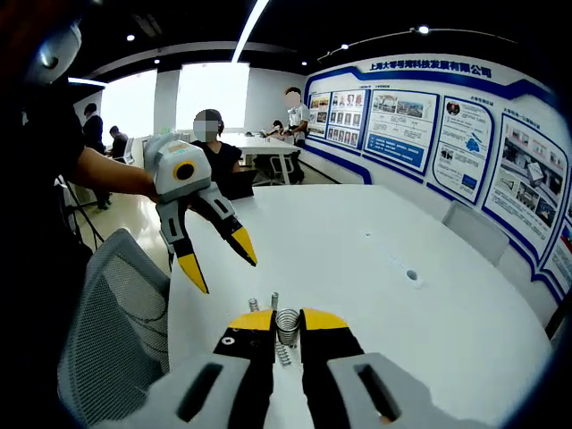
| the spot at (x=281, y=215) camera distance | 0.67 metres |
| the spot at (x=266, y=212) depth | 0.68 metres |
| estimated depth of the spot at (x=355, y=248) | 0.54 metres |
